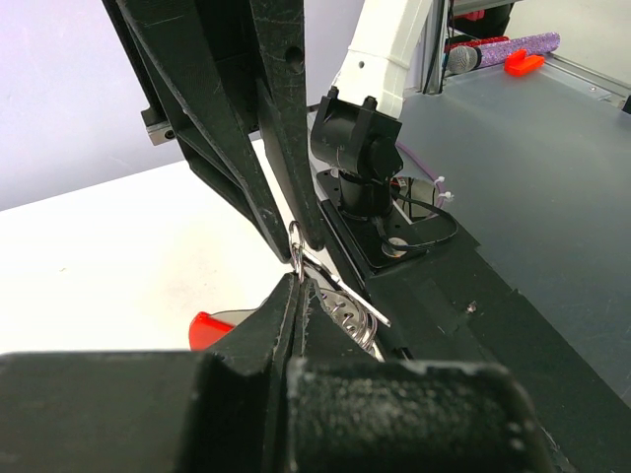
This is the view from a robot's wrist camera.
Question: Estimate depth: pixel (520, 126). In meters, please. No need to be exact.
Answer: about 0.61m

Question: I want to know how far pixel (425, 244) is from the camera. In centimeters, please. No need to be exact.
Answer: about 44cm

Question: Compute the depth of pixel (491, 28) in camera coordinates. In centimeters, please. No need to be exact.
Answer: about 119cm

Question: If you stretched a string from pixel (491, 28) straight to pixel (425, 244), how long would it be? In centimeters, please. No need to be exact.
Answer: about 109cm

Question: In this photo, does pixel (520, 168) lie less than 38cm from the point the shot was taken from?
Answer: nope

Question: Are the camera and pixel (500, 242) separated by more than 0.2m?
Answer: yep

